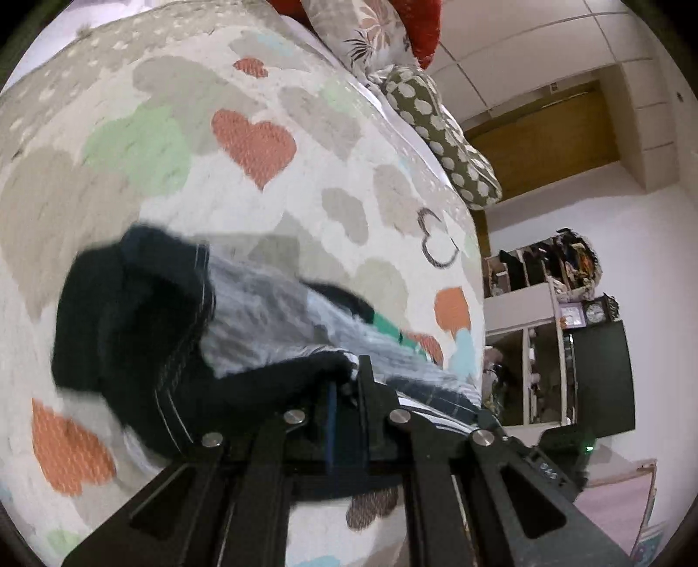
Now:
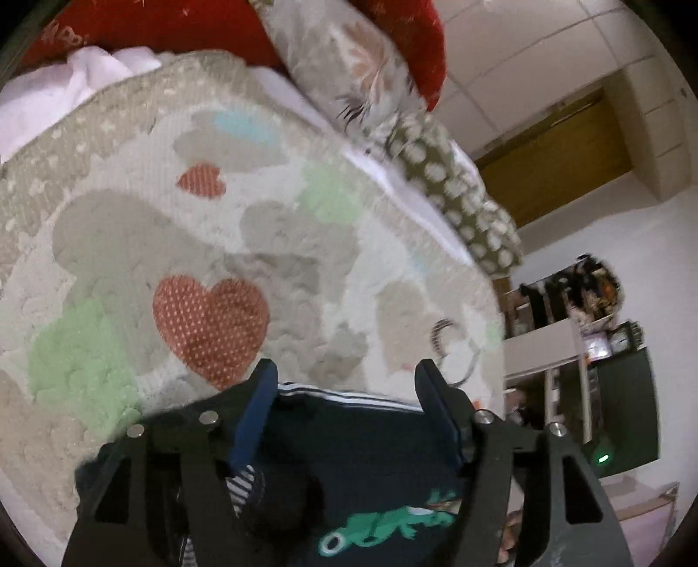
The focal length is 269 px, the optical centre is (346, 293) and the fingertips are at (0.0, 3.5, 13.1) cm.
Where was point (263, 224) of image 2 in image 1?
[293, 98]
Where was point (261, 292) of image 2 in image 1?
[291, 135]
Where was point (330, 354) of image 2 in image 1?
[338, 189]
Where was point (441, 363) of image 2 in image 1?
[427, 240]
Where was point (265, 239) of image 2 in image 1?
[294, 107]
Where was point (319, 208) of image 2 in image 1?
[332, 102]
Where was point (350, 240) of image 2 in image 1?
[354, 128]
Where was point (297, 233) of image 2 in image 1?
[316, 110]
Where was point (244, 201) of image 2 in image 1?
[280, 83]
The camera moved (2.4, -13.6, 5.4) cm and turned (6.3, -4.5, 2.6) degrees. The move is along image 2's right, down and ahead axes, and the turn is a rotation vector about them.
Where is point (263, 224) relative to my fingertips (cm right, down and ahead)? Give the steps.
Same point in image 1: (293, 98)
Lens distortion: too large to triangulate
Estimated depth: about 23.1 cm
Right of the camera: about -7.6 cm
Down from the camera: about -6.3 cm
Offset = (right, down, depth) - fingertips = (-7.6, -6.3, 23.1) - (0.0, 3.5, 13.1) = (-7.6, -9.8, 10.0) cm
Between the fingers? no
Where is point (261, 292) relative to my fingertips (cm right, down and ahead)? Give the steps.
Same point in image 1: (291, 135)
Lens distortion: too large to triangulate
Estimated depth: about 21.2 cm
Right of the camera: about -6.9 cm
Down from the camera: about -0.1 cm
Offset = (right, down, depth) - fingertips = (-6.9, -0.1, 21.2) - (0.0, 3.5, 13.1) = (-6.9, -3.6, 8.1) cm
Between the fingers? no
